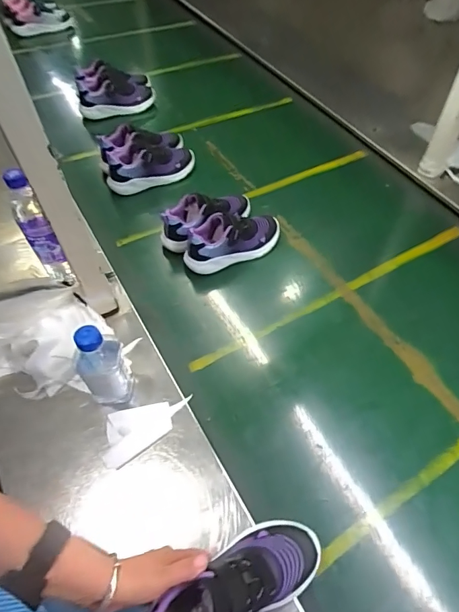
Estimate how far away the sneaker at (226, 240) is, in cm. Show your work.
Opposite edges: (183, 257), (279, 224)
Physical size parallel to the image plane ~ 21.3 cm
Size in pixels = sqrt((279 - 183)**2 + (257 - 224)**2) = 102 px
Focal length ~ 400 px
Depth = focal length * physical size / size in pixels = 400 * 21.3 / 102 = 83.5 cm
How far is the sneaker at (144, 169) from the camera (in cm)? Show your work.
Opposite edges: (105, 178), (194, 153)
Physical size parallel to the image plane ~ 21.8 cm
Size in pixels = sqrt((194 - 105)**2 + (178 - 153)**2) = 92 px
Depth = focal length * physical size / size in pixels = 400 * 21.8 / 92 = 94.8 cm
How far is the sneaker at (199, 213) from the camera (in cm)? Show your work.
Opposite edges: (162, 246), (247, 198)
Physical size parallel to the image plane ~ 20.8 cm
Size in pixels = sqrt((247 - 162)**2 + (246 - 198)**2) = 98 px
Depth = focal length * physical size / size in pixels = 400 * 20.8 / 98 = 84.9 cm
